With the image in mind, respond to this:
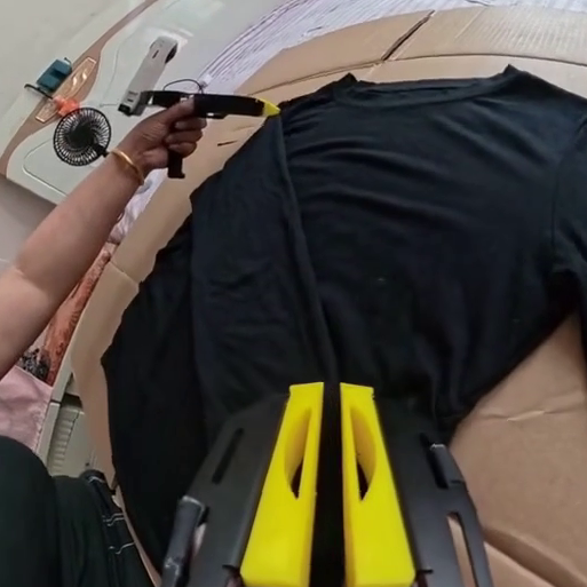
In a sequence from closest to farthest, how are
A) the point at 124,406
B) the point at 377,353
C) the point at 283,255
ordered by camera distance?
the point at 377,353 → the point at 283,255 → the point at 124,406

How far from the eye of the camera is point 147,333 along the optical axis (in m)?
0.53

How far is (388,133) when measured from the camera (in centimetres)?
41.8

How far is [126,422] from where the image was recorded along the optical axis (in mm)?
472

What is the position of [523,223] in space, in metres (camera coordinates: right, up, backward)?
(0.199, 0.075, -0.243)

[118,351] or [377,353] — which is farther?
[118,351]

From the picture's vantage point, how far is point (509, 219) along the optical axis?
0.25 m

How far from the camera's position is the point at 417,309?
26.1 cm

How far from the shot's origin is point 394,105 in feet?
1.47

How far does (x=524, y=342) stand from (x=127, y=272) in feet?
2.76

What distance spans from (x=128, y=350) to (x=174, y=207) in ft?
1.27

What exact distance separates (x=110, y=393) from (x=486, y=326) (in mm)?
625

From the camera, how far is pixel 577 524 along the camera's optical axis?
0.375 feet

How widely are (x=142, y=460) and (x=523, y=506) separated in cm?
47.9

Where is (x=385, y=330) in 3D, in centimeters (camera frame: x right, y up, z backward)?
(7.9, -2.9, -26.9)

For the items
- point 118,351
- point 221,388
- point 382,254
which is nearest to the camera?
point 382,254

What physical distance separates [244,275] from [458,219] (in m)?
0.27

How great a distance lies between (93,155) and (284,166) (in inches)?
43.85

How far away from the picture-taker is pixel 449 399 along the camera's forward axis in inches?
7.76

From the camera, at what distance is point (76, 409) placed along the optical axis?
1.25 m

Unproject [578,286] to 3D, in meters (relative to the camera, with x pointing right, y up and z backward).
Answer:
(0.198, 0.020, -0.174)

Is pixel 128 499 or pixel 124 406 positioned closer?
pixel 128 499
